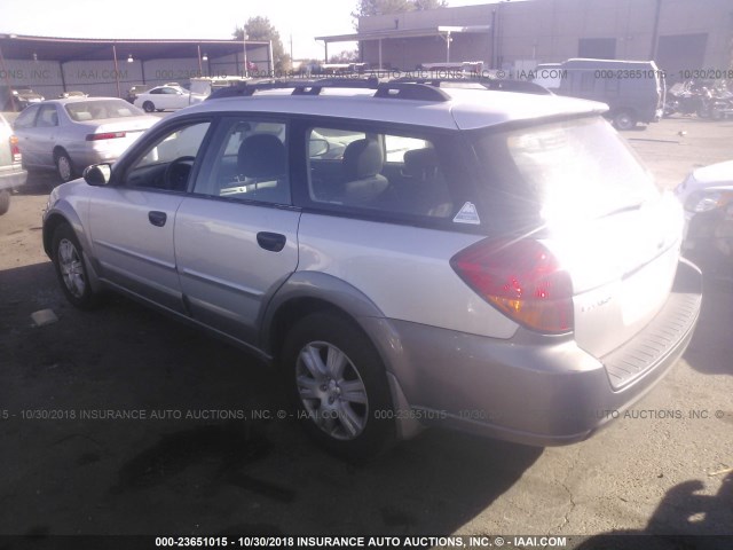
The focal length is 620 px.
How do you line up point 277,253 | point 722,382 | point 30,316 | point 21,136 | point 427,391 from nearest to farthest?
point 427,391, point 277,253, point 722,382, point 30,316, point 21,136

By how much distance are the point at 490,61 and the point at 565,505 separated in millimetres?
45199

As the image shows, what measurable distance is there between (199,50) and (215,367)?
45133mm

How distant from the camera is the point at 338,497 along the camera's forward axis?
9.68ft

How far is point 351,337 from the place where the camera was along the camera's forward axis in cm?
293

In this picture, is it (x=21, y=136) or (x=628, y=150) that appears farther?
(x=21, y=136)

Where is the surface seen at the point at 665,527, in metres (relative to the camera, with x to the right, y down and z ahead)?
(1.31, 1.11, 2.70)

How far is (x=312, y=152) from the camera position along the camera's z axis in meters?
3.33

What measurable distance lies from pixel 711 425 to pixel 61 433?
369 cm

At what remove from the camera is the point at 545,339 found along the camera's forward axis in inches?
95.6

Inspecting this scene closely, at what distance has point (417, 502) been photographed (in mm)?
2904

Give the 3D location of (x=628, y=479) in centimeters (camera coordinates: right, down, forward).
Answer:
(129, 101, 304)

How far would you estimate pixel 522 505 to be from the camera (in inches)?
113

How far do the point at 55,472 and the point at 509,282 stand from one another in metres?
2.47

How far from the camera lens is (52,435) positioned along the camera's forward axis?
3.48m

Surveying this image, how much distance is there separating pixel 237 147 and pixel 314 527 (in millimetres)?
2218

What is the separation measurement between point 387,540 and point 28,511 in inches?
66.0

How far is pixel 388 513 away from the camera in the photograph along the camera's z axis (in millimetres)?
2832

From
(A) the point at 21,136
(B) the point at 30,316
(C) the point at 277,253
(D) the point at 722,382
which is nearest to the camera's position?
(C) the point at 277,253

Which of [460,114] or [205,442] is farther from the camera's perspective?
[205,442]

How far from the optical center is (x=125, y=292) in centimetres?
466

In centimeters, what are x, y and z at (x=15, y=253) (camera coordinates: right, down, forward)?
(-413, -25, 726)

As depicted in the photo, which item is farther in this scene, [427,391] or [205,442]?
[205,442]
